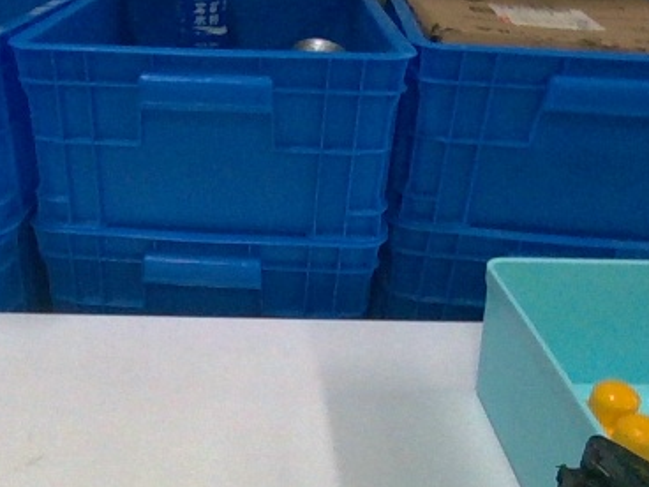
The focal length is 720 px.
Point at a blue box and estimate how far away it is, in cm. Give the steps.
Location: (258, 136)
Edge pixels: (29, 100), (394, 109)
Size in pixels = √((394 − 29)² + (109 − 100)²) = 365 px
True size ≈ 29.0 cm
Depth = focal length × true size / size in pixels = 720 × 29.0 / 365 = 57.2 cm
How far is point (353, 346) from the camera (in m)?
0.56
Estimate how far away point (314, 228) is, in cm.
60.8
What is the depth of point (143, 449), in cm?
46.5
